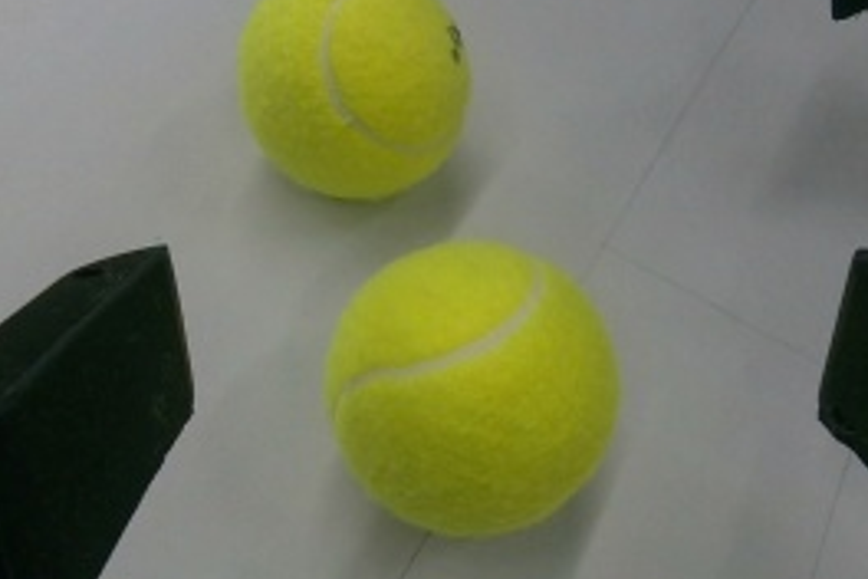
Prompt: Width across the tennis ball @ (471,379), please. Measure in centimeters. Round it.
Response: approx. 6 cm

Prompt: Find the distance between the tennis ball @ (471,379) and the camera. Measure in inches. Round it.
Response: approx. 5 in

